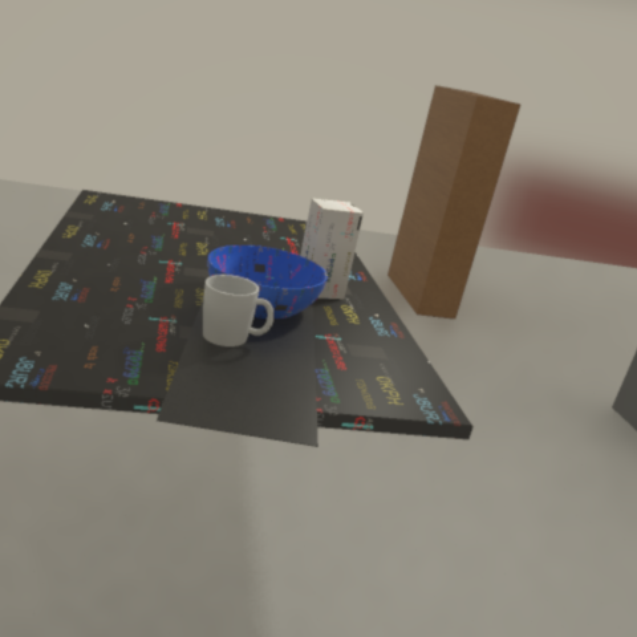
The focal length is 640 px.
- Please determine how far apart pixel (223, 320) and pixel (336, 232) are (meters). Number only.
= 0.382
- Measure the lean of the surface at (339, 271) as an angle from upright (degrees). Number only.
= 0
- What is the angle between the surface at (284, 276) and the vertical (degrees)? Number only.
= 34
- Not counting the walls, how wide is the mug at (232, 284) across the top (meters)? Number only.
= 0.085
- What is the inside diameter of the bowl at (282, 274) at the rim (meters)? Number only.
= 0.233
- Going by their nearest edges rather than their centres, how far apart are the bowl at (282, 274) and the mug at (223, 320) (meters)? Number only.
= 0.021
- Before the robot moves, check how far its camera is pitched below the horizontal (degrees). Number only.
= 22
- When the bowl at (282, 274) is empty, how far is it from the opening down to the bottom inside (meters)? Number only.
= 0.076
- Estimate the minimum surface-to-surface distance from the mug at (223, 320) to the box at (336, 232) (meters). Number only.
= 0.253
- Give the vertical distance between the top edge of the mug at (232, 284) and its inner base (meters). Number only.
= 0.090
